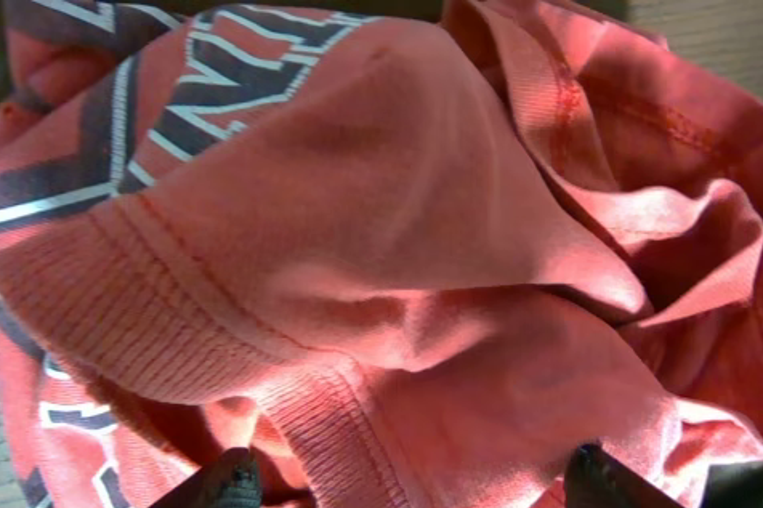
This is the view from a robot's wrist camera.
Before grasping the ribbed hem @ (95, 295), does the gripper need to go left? yes
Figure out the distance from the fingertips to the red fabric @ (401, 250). 44mm
